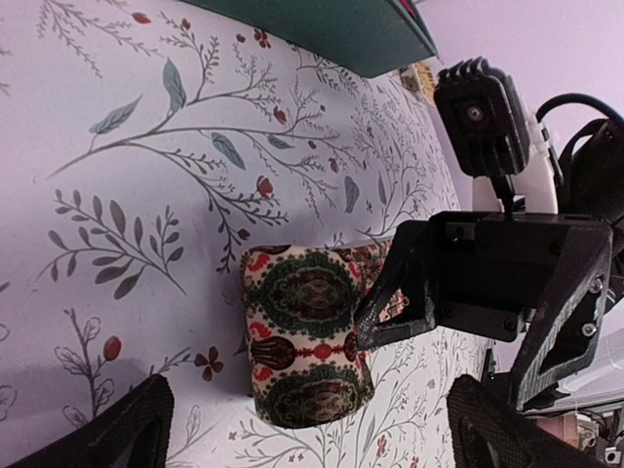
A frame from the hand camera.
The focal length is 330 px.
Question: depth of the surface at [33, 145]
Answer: Approx. 7.8 centimeters

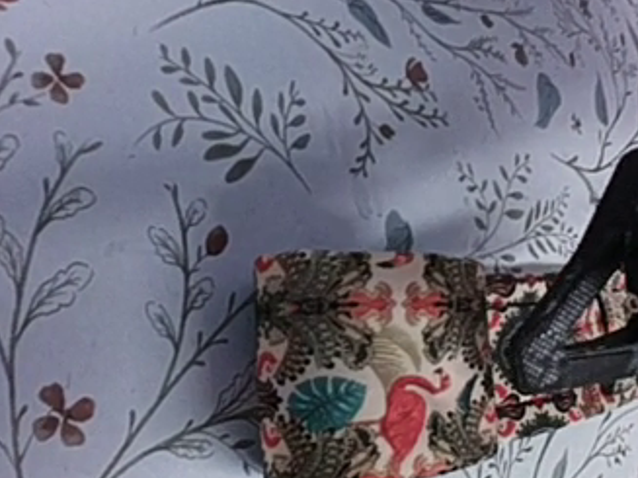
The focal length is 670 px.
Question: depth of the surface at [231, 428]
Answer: Approx. 15.9 centimeters

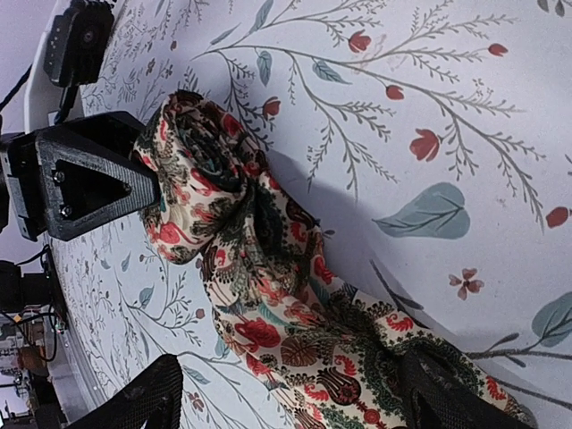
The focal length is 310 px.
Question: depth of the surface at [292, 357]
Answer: Approx. 10.2 centimeters

